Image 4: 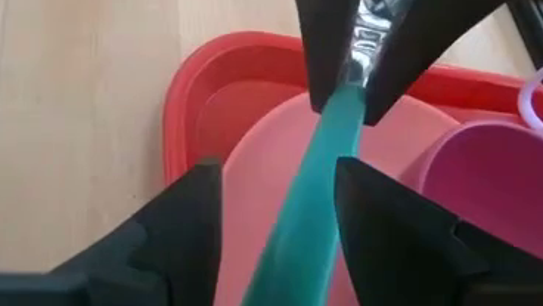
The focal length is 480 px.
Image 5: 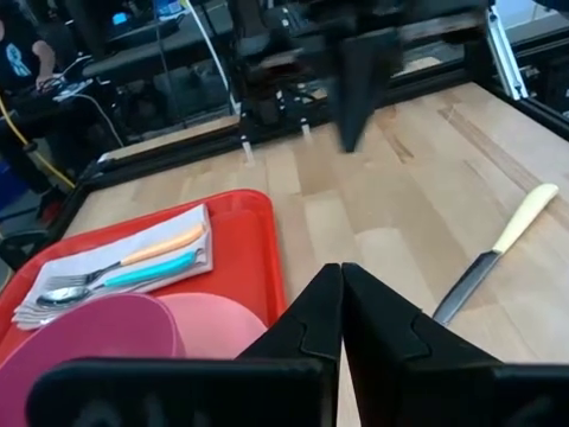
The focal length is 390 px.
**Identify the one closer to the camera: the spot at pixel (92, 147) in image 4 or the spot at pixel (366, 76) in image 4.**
the spot at pixel (366, 76) in image 4

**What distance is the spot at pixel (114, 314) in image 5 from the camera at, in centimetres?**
approx. 31.1 centimetres

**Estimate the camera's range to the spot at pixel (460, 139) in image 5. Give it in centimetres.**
approx. 51.7 centimetres

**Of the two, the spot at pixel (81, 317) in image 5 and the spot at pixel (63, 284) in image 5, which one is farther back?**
the spot at pixel (63, 284) in image 5

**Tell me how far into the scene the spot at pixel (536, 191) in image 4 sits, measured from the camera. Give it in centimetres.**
approx. 25.1 centimetres

